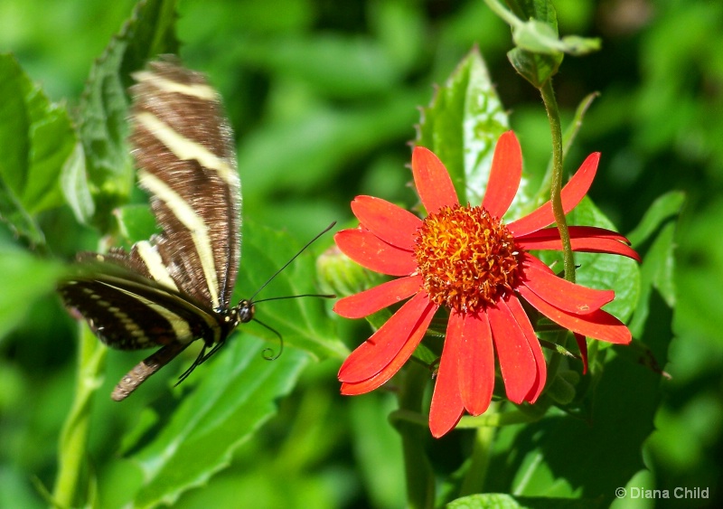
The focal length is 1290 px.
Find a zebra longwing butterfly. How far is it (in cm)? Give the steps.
Location: (188, 238)
Edge pixels: (123, 398), (193, 72)
Span in the image = sqrt((193 - 123)^2 + (398 - 72)^2) = 333 px
True span: about 6.1 cm
Distance = focal length * true span / span in the image = 1290 * 6.1 / 333 = 23.6 cm
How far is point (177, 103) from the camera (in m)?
0.236
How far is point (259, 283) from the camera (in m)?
0.234
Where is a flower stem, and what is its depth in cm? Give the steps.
Location: (558, 177)
Edge pixels: (549, 80), (568, 280)
Span in the image = sqrt((568 - 549)^2 + (280 - 80)^2) = 201 px
True span: about 2.8 cm
Distance = focal length * true span / span in the image = 1290 * 2.8 / 201 = 18.0 cm
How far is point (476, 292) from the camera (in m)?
0.214
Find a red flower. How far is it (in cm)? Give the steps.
Location: (470, 286)
Edge pixels: (340, 370), (614, 231)
Span in the image = sqrt((614 - 340)^2 + (370 - 231)^2) = 307 px
True span: about 5.0 cm
Distance = focal length * true span / span in the image = 1290 * 5.0 / 307 = 21.0 cm
